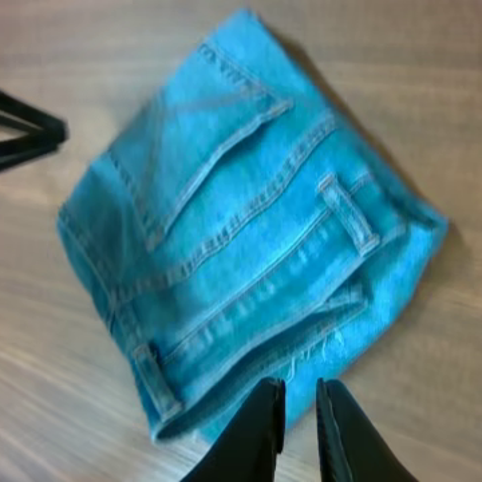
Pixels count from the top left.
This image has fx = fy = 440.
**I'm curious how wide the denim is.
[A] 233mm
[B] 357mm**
A

